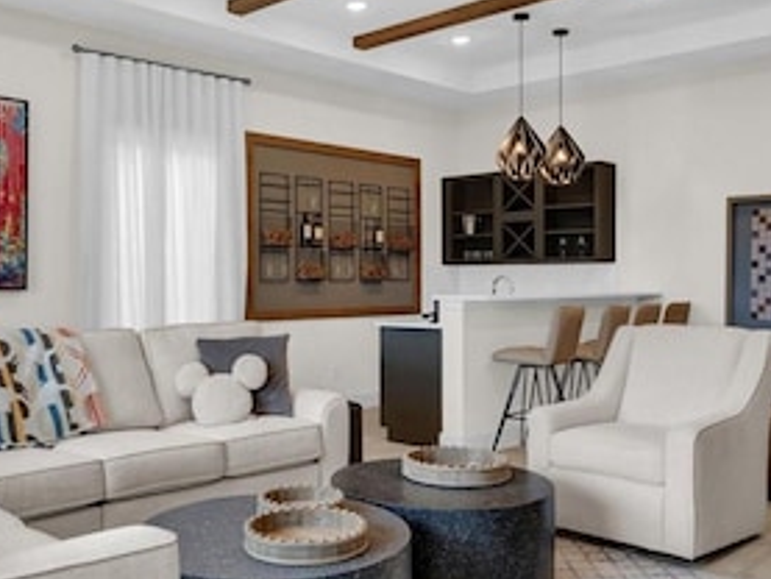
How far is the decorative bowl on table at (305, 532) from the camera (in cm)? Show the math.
Edge pixels: (242, 540), (369, 533)
Real span ≈ 36.0 cm
Span in pixels = √((369 − 242)² + (540 − 533)²) = 127 px
Focal length ≈ 880 px
Distance = focal length × real span ÷ span in pixels = 880 × 36.0 ÷ 127 = 249.4 cm
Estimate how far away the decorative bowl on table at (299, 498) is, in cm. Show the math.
Edge pixels: (255, 502), (342, 494)
Real span ≈ 28.4 cm
Span in pixels = √((342 − 255)² + (502 − 494)²) = 87 px
Distance = focal length × real span ÷ span in pixels = 880 × 28.4 ÷ 87 = 287.3 cm
